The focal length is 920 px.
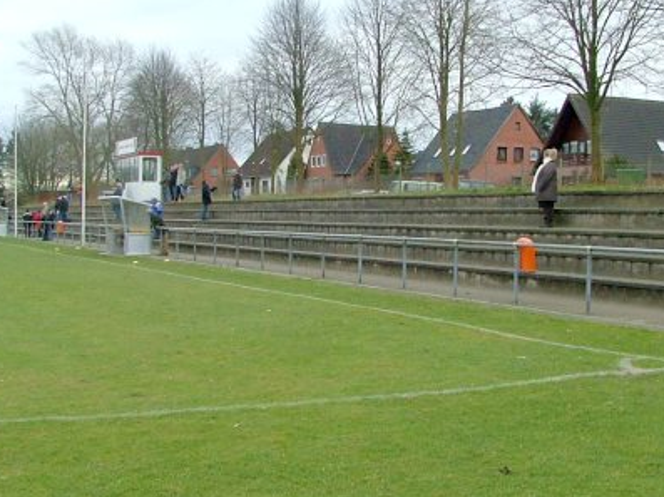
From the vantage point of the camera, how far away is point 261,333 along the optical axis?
458 inches

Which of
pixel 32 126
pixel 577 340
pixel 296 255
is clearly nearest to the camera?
pixel 577 340

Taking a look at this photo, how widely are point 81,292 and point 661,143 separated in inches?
1602

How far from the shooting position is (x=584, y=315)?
13.6m

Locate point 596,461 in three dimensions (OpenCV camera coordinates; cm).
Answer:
(163, 131, 564)

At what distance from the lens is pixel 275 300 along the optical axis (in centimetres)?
1606

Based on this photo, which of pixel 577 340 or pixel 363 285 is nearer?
pixel 577 340

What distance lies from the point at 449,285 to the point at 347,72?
23.1 metres

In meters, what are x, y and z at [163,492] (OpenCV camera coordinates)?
(-0.93, 1.34, 5.13)

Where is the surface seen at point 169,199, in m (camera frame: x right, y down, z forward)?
(-8.93, -2.68, 51.18)

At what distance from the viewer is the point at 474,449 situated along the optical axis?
5.94 meters

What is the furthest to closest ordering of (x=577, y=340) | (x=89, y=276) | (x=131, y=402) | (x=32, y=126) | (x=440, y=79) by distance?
(x=32, y=126) → (x=440, y=79) → (x=89, y=276) → (x=577, y=340) → (x=131, y=402)

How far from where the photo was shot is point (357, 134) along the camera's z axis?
7954 cm

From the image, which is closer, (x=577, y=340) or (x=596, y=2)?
(x=577, y=340)

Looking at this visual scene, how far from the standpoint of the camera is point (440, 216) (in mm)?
23782

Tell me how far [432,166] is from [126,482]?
58.2 m

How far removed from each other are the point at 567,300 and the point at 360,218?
12.2m

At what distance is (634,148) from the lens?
49333mm

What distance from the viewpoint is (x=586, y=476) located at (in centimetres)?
533

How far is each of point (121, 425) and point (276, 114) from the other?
130 feet

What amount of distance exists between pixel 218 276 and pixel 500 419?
1581 cm

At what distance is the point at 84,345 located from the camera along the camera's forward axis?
1069 cm

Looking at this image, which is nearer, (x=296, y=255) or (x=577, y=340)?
(x=577, y=340)
